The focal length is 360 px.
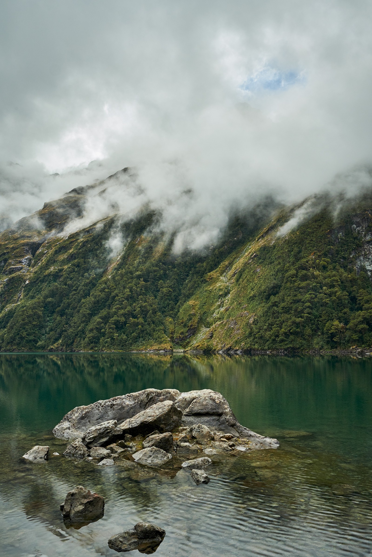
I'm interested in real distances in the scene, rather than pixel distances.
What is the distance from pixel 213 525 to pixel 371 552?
6842 millimetres

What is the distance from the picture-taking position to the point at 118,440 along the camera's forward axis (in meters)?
34.8

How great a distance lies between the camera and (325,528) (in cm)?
1659

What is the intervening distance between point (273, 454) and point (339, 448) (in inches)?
237

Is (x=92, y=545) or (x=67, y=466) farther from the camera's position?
(x=67, y=466)

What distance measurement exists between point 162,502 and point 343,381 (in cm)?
6580

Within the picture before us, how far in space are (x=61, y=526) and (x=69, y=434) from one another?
2265 centimetres

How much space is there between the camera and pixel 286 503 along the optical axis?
19.6 meters

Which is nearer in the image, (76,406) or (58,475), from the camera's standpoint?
(58,475)

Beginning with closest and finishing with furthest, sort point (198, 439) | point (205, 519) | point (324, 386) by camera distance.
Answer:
1. point (205, 519)
2. point (198, 439)
3. point (324, 386)

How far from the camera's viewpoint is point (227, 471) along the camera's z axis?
26.1 metres

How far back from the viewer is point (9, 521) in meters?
18.5

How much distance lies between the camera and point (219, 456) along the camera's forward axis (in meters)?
30.2

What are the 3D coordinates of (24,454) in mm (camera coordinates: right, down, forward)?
(-14047, 15362, 31344)

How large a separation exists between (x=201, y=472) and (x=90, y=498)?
8.24 m

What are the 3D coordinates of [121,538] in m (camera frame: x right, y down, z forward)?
(-2.82, 11.37, 15.71)

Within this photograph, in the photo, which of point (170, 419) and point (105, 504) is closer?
point (105, 504)

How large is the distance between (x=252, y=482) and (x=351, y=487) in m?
5.93

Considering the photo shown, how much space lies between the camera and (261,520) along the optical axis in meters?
17.6

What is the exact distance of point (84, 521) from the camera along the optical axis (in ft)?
59.4

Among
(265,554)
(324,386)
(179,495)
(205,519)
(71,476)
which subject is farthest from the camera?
(324,386)

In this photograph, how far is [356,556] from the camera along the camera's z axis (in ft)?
46.8

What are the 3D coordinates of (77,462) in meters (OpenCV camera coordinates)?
(-8.90, 15.09, 29.44)
